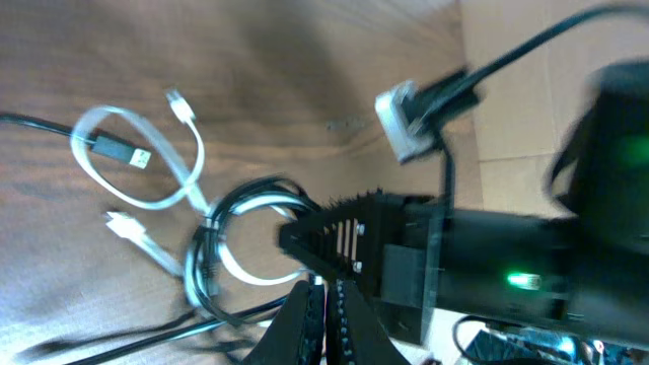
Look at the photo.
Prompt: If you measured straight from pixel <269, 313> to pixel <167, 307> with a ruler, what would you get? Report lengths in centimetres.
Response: The distance is about 11.0 cm.

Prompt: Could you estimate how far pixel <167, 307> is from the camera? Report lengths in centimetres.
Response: The camera is 28.0 cm from pixel <167, 307>.

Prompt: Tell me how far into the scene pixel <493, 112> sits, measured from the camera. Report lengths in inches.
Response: Around 31.5 in.

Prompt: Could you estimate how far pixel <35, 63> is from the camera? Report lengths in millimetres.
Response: Close to 228 mm.

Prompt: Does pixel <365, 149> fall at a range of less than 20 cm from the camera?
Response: no

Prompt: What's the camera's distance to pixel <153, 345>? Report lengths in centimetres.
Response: It's 27.1 cm away.

